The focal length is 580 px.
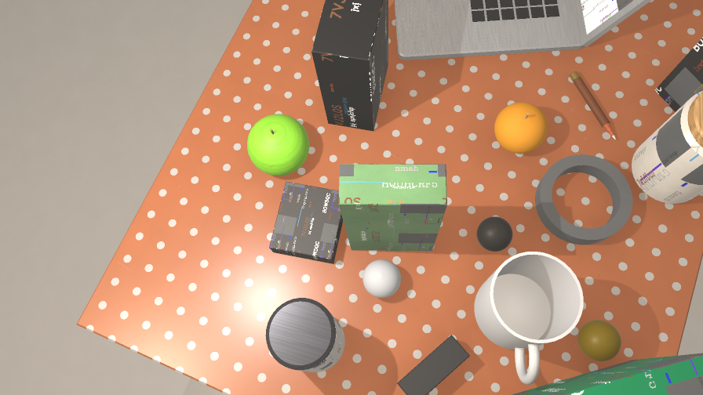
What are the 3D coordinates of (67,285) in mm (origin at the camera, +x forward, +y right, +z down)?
(1598, -786, 244)

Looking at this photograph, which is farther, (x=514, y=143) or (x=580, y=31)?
(x=580, y=31)

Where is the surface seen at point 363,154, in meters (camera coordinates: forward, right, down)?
(0.717, 0.015, -0.053)

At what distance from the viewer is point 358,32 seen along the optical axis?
57.6 centimetres

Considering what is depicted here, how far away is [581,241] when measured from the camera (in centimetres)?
65.3

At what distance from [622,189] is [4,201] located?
1676mm

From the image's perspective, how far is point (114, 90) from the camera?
1.778 m

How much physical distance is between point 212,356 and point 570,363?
39.6 cm

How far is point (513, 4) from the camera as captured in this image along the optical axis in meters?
0.756

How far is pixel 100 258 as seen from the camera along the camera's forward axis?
161.6 cm

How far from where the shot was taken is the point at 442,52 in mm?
740

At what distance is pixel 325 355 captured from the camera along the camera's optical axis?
0.529 m

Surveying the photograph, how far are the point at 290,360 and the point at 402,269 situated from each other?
0.195m

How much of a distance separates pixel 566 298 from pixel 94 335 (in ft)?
4.440

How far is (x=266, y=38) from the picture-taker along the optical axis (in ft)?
2.548

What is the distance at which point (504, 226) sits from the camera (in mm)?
640

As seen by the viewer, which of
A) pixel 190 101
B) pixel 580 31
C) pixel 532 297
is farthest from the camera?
pixel 190 101

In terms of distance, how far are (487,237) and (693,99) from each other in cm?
24.5

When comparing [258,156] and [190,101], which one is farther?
[190,101]

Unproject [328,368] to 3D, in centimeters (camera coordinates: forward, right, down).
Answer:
(63.3, -2.5, 18.8)

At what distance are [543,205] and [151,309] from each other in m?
0.467

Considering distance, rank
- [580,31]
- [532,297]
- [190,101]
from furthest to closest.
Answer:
1. [190,101]
2. [580,31]
3. [532,297]
